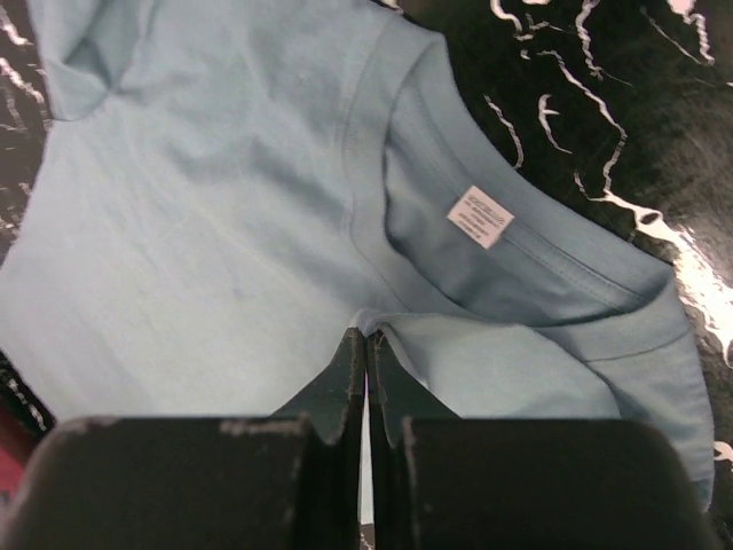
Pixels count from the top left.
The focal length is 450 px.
> The point at (44, 288) and the white label seen at (479, 215): which one is nearer to the camera?
The white label seen at (479, 215) is the nearer one.
> What distance is the collar seen at (364, 172) from the camera at? In mm, please.
The camera is 248 mm from the collar seen at (364, 172).
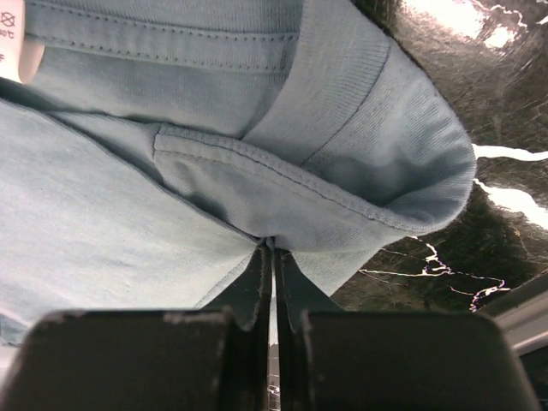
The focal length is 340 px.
> The ribbed collar seen at (330, 81) and the point at (188, 235): which one is nearer to the camera?
The ribbed collar seen at (330, 81) is the nearer one.
> What distance is the point at (211, 72) from the camera at? In mm, please.
The camera is 96 mm from the point at (211, 72).
